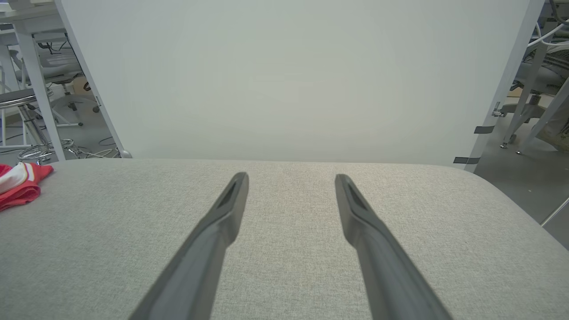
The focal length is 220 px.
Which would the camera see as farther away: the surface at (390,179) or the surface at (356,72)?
the surface at (356,72)
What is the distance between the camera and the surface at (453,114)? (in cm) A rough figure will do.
about 54 centimetres
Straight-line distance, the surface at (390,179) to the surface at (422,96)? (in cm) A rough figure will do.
about 28 centimetres
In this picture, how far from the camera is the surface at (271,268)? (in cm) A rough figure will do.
about 25 centimetres
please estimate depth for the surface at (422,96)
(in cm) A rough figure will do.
about 54 centimetres
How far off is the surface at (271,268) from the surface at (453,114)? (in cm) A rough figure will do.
about 59 centimetres
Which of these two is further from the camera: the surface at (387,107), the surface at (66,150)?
the surface at (66,150)
